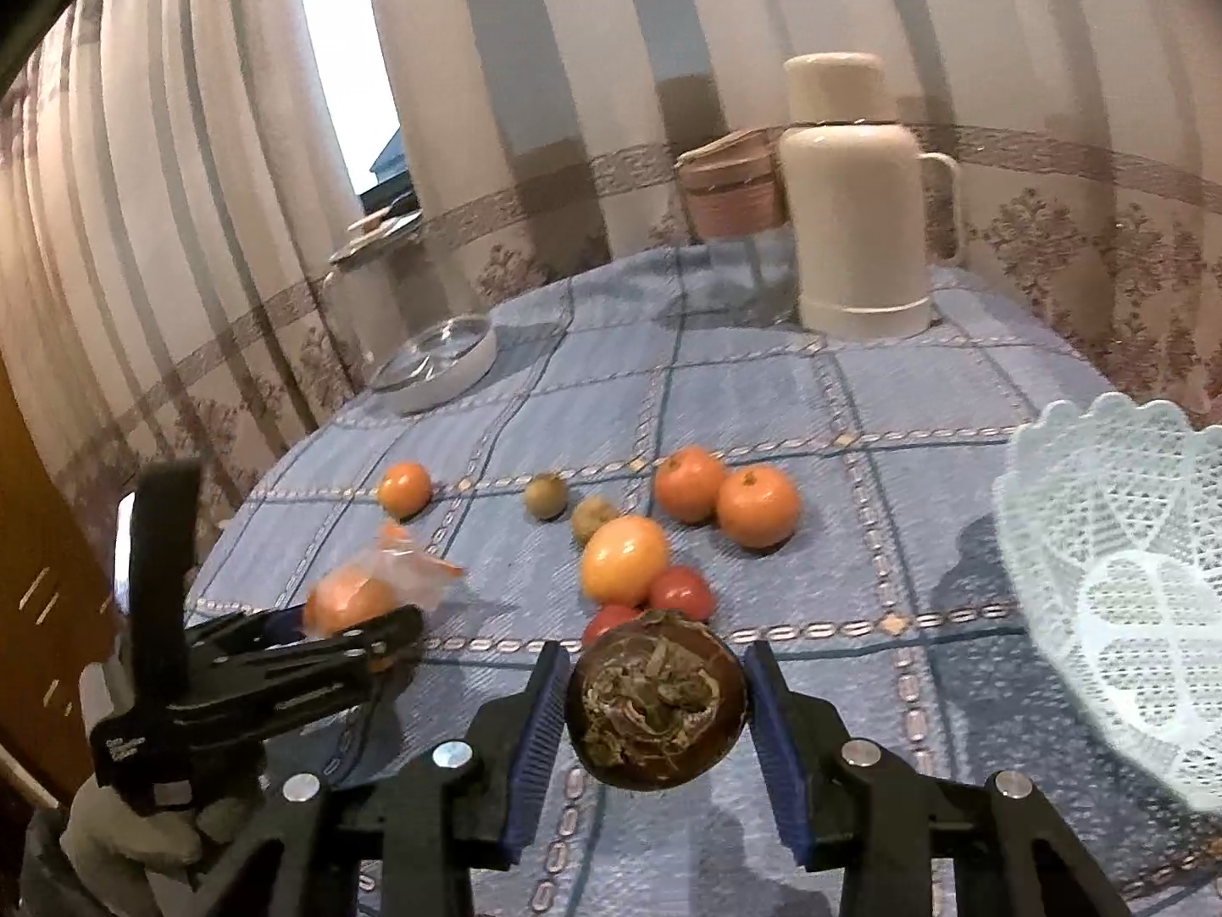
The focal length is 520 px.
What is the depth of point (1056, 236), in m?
0.400
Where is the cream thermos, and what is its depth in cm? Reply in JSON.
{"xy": [863, 201], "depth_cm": 31.5}
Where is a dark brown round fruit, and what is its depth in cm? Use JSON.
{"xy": [655, 709], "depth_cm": 10.1}
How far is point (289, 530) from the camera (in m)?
0.359
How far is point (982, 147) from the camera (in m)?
0.396
